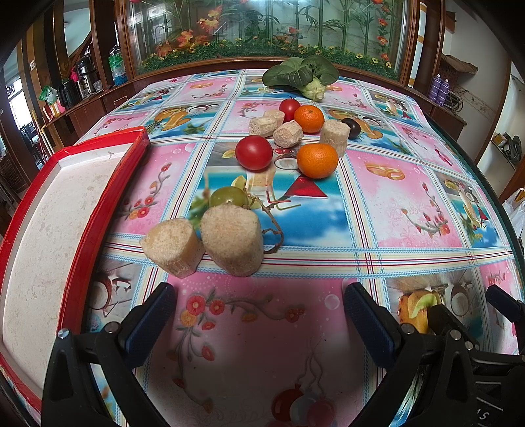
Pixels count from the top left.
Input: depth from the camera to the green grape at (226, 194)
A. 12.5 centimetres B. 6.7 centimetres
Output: A
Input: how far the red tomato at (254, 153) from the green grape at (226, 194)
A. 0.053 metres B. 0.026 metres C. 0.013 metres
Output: A
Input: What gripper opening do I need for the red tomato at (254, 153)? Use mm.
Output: 30 millimetres.
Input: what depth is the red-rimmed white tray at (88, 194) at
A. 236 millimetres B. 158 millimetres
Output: B
